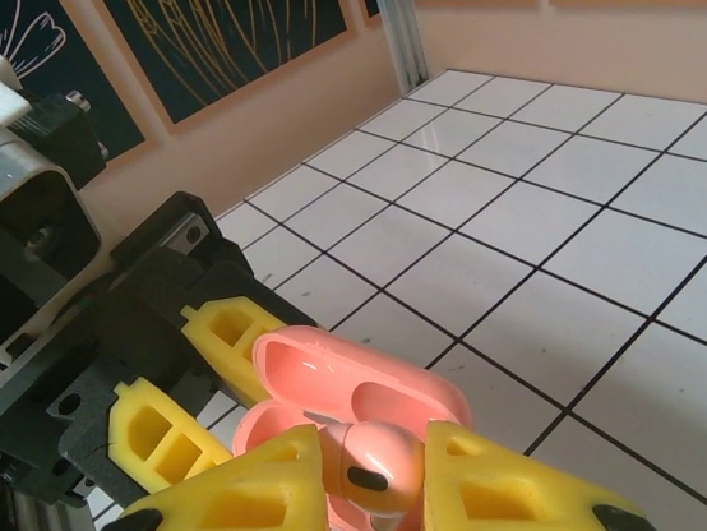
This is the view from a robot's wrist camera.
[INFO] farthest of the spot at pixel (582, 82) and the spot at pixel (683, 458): The spot at pixel (582, 82)
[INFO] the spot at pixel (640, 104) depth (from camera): 57.4 centimetres
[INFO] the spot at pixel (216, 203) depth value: 75.0 centimetres
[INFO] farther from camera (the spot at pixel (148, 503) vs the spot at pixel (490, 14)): The spot at pixel (490, 14)
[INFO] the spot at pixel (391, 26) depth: 80.9 centimetres
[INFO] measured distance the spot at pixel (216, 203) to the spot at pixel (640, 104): 57.0 centimetres
